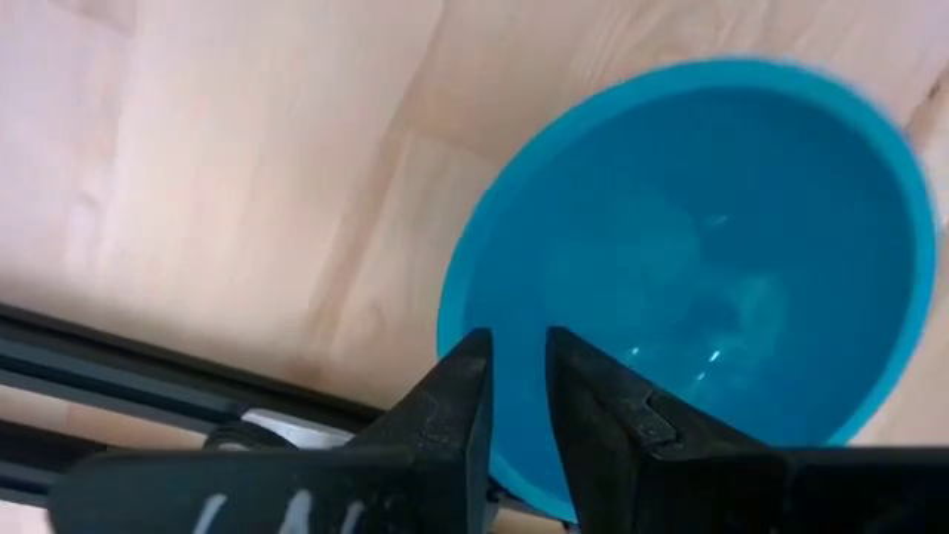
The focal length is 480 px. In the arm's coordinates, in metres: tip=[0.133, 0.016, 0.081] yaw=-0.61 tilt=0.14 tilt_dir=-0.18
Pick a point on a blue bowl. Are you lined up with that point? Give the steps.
Blue bowl: at (713, 224)
Spot straight below the gripper: (476, 255)
Gap right in the image ~ 0.085 m
Gap up in the image ~ 0.015 m
Image right, in the arm's axes = (cos(yaw), sin(yaw)) = (cos(-0.61), sin(-0.61)) = (0.820, -0.573)
Image up, in the arm's axes = (-sin(yaw), cos(yaw)) = (0.573, 0.820)
Move = gap right * image right + gap up * image up = 0.085 * (0.820, -0.573) + 0.015 * (0.573, 0.820) = (0.078, -0.036) m
Goal = tip + move = (0.133, 0.016) + (0.078, -0.036) = (0.211, -0.020) m
Distance to move = sqrt(0.078**2 + (-0.036)**2) = 0.086 m
Lined up (within 0.02 m)? 0.086 >= 0.02, so no
